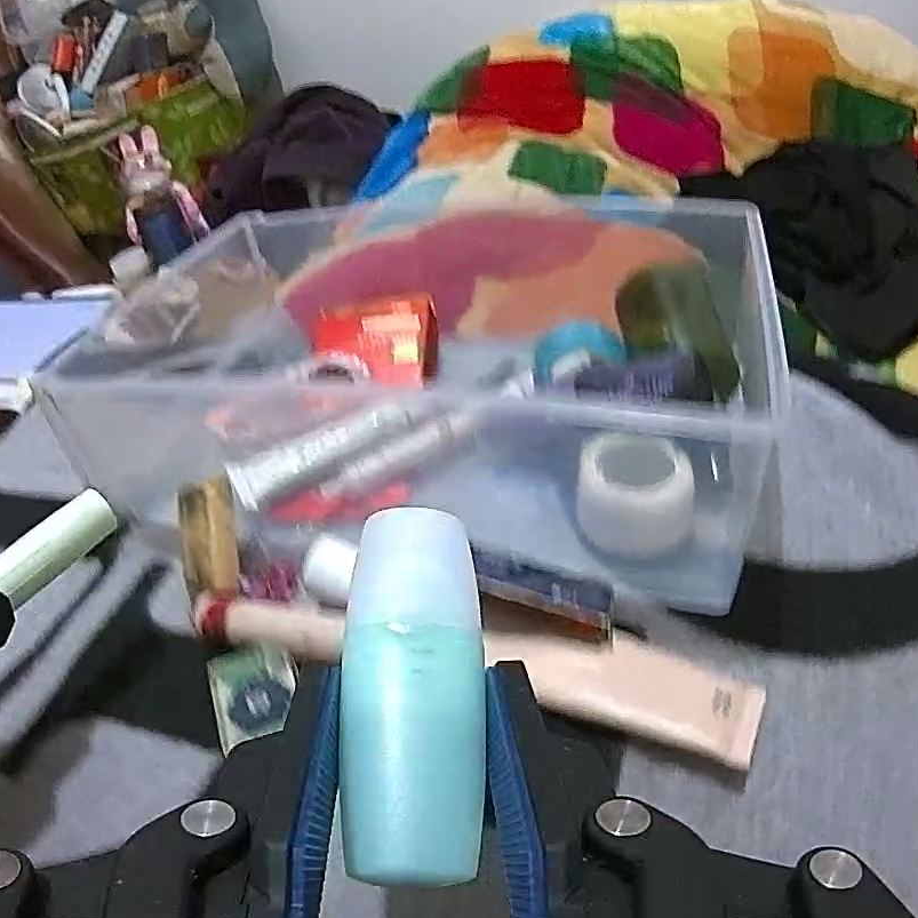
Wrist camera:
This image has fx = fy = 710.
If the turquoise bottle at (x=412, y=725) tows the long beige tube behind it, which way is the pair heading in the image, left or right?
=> Left.
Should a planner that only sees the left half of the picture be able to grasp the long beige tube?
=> No.
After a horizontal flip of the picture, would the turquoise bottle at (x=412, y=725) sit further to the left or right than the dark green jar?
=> Right.
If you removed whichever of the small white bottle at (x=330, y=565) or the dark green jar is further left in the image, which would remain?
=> The dark green jar.
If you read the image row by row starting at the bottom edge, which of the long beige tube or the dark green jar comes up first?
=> The long beige tube.
